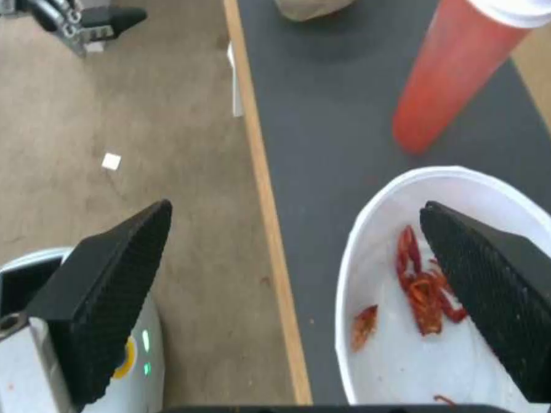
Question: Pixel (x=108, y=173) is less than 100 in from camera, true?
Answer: Yes

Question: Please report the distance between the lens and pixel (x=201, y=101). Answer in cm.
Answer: 131.2 cm

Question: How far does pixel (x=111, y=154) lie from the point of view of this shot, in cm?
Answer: 119.9 cm

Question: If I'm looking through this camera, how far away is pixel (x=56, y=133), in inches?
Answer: 47.6 in

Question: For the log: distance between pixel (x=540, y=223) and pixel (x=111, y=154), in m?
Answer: 1.307 m

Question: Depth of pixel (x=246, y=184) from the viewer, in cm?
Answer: 121.9 cm

